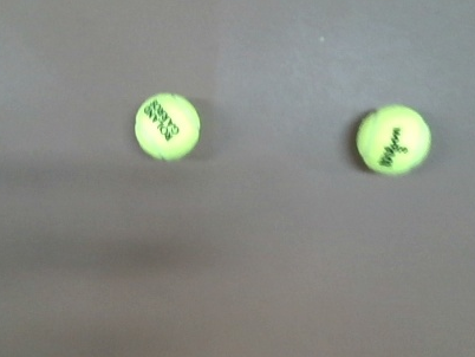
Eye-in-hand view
Looking at the tennis ball @ (395,135), how wide is it?
A. 68 mm
B. 37 mm
C. 20 mm
D. 11 mm
A.
